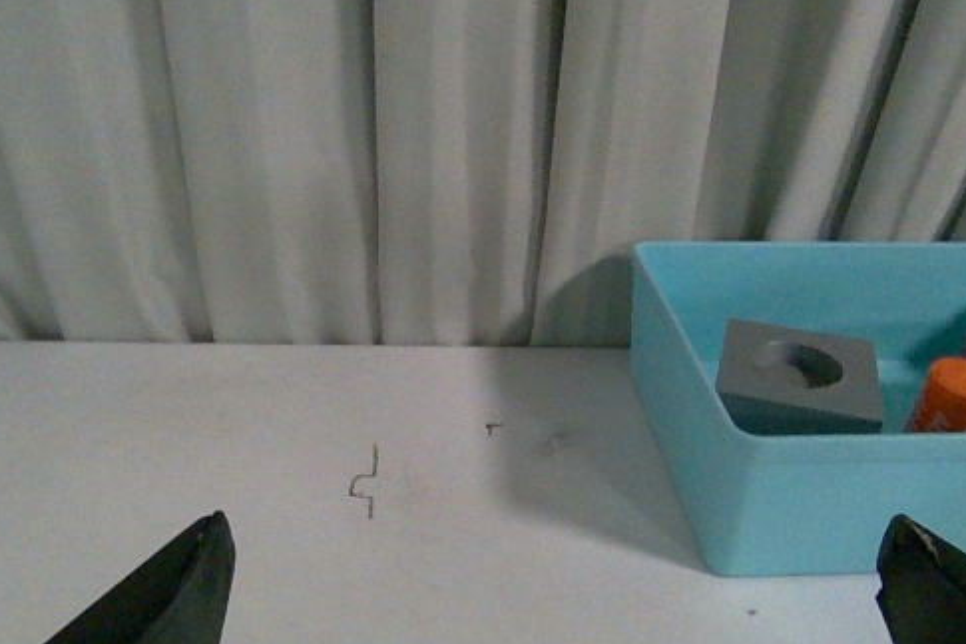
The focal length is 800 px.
**Ignoring left-right and up-down, how far ahead of the fingers along the gripper's axis is the blue box located at 867,487?
(a) 11.2 cm
(b) 23.1 cm**
(b) 23.1 cm

**Lateral shift needed to align the end effector with the blue box located at 867,487?
(a) right: 19.1 cm
(b) left: 19.1 cm**
(a) right: 19.1 cm

